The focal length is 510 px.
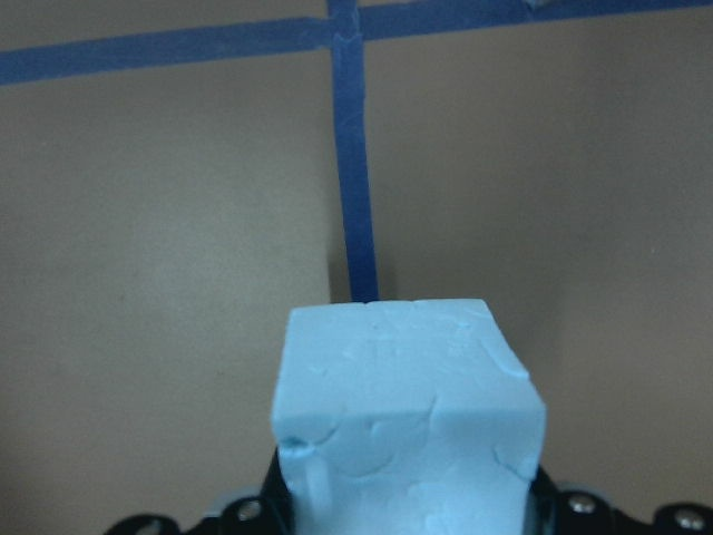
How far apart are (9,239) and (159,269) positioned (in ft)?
0.176

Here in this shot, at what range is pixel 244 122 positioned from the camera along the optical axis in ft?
0.552

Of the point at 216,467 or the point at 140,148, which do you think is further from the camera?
the point at 216,467

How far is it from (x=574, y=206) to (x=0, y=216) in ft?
0.655

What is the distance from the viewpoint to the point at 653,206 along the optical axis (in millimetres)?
177

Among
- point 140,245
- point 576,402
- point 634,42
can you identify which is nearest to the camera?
point 634,42

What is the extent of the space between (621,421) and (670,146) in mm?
109

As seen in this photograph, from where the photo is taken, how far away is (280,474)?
120mm

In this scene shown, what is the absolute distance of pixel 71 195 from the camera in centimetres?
17.7

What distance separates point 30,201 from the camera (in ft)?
0.582

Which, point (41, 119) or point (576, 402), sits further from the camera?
point (576, 402)

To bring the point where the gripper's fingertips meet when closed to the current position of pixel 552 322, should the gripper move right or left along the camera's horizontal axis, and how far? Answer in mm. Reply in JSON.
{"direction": "right", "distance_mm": 60}

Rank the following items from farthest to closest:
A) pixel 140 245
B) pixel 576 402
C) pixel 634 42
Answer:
pixel 576 402 > pixel 140 245 > pixel 634 42

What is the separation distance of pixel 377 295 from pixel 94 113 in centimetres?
11.3

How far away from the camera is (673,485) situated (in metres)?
0.217

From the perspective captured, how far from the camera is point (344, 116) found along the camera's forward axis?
16.7 cm

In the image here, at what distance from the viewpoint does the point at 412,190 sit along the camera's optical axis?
0.175 m

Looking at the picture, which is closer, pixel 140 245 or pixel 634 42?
pixel 634 42

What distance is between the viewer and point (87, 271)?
0.186m

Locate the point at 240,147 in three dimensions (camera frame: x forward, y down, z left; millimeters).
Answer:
(171, -39, 41)

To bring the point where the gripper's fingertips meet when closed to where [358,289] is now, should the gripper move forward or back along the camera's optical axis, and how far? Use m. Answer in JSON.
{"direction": "forward", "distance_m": 0.028}

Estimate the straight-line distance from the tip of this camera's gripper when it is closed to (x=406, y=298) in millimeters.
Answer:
56

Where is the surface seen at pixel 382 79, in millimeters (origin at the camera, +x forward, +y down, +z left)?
(164, -59, -6)

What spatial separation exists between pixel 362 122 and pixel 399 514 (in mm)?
116

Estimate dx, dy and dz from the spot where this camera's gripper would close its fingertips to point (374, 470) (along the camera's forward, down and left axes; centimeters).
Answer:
(-4.5, -1.4, 0.8)

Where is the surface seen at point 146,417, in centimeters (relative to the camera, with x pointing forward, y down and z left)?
(20.7, 6.2, 8.7)
